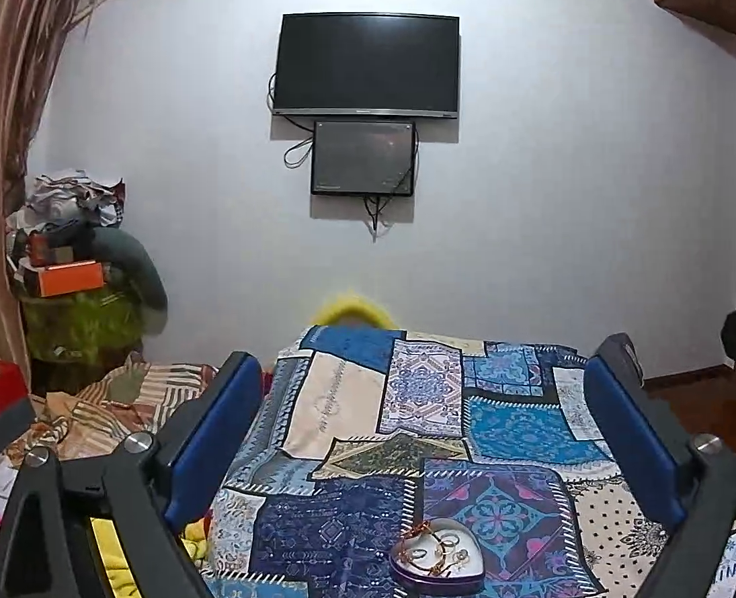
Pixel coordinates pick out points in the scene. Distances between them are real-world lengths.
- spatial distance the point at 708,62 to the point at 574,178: 117cm
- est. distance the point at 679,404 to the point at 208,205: 245cm
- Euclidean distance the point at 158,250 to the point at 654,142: 236cm
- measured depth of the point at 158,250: 171cm
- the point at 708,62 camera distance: 135cm
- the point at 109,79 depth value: 154cm
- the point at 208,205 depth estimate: 166cm
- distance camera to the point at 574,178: 156cm
